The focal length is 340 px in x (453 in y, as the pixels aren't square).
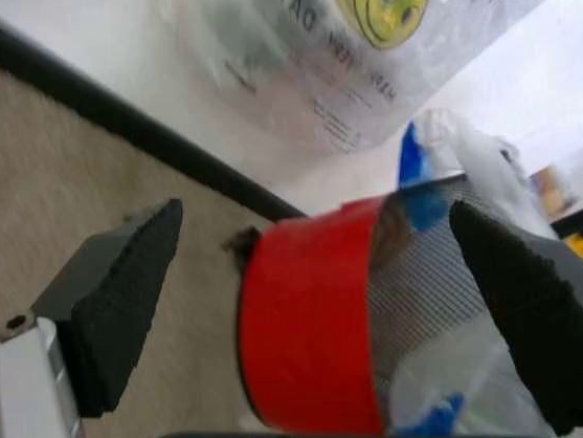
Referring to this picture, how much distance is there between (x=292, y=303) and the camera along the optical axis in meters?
0.314

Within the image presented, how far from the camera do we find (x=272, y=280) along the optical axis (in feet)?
1.099

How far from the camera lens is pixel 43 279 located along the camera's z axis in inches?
14.12

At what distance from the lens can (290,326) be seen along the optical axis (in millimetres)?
310
